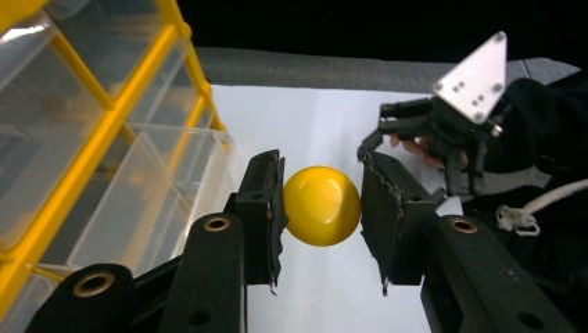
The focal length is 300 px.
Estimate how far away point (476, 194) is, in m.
0.303
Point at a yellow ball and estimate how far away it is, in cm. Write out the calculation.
Position in the image: (321, 196)
Edge pixels: (322, 167), (322, 246)
Size in the image = 246 - 167 = 79 px
Physical size ≈ 2.4 cm
Depth = focal length * physical size / size in the image = 300 * 2.4 / 79 = 9.1 cm
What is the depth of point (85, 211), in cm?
22.2
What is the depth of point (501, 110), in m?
0.293
